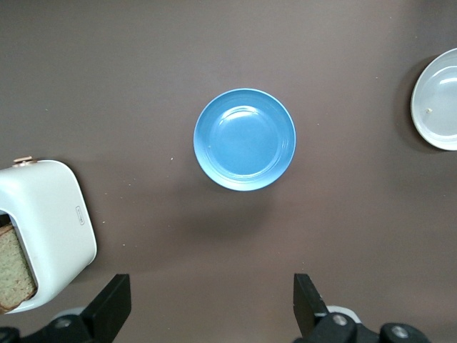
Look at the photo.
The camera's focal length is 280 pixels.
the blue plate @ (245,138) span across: 19.8 cm.
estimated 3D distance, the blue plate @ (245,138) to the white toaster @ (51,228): 37.4 cm.
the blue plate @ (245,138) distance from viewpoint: 55.4 cm.
